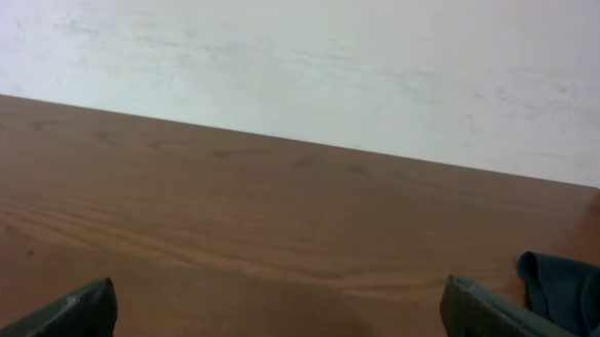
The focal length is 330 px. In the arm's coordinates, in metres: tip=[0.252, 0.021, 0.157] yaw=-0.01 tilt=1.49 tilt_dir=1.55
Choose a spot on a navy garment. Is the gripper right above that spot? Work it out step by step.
Navy garment: pixel (566, 282)
Going straight down, the gripper lands: below the picture
Gap right in the picture ~ 0.310 m
Gap up in the picture ~ 0.178 m
Picture right, in the arm's axes = (cos(yaw), sin(yaw)) = (cos(-0.01), sin(-0.01)) = (1.000, -0.010)
Picture up, in the arm's axes = (-sin(yaw), cos(yaw)) = (0.010, 1.000)
Move = gap right * picture right + gap up * picture up = 0.310 * (1.000, -0.010) + 0.178 * (0.010, 1.000) = (0.312, 0.175) m
Target = tip + move = (0.252, 0.021) + (0.312, 0.175) = (0.564, 0.196) m
Length of the move = sqrt(0.312**2 + 0.175**2) = 0.358 m
Lined up (within 0.02 m)? 0.358 >= 0.02, so no
